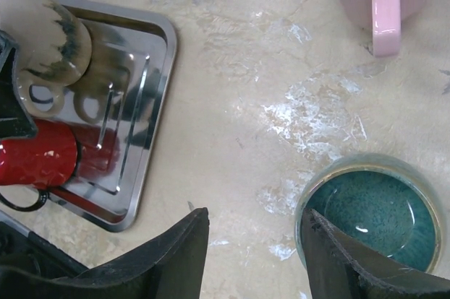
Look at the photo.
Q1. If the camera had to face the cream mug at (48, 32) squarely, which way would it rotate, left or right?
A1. Left.

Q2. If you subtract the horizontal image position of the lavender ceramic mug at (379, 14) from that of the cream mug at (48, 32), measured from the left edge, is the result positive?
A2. No.

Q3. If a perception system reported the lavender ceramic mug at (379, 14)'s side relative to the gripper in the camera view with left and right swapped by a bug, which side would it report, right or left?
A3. Left.

